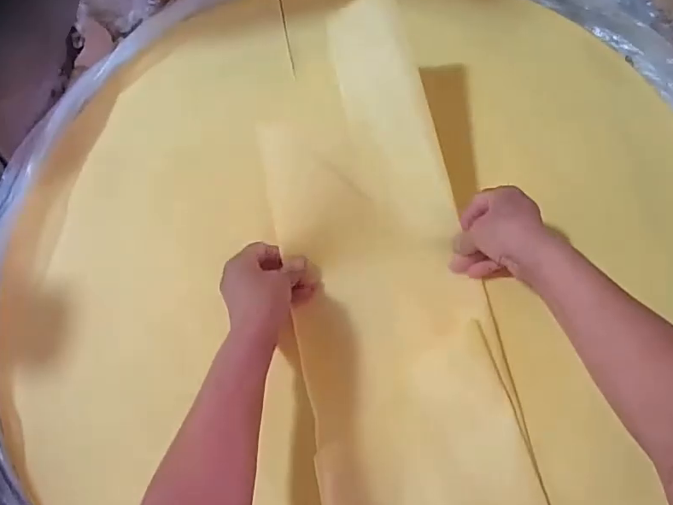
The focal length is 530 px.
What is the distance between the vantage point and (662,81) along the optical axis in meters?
0.525

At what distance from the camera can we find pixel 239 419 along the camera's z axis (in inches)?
14.48

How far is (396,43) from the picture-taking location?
20.66 inches

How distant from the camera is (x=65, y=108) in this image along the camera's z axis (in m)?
0.648

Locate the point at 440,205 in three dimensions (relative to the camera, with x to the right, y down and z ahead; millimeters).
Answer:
(101, -47, 509)

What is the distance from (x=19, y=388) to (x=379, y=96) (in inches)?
20.19

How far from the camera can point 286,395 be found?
482 millimetres

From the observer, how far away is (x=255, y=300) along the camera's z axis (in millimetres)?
440

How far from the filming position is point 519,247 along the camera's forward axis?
383mm

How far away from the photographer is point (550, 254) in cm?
36.7

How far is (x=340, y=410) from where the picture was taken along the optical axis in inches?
18.26

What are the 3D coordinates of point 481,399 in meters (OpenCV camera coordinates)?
(0.128, 0.132, 0.445)

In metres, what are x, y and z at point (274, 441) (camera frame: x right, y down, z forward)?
(-0.060, 0.173, 0.463)

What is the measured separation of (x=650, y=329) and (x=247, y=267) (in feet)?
1.083
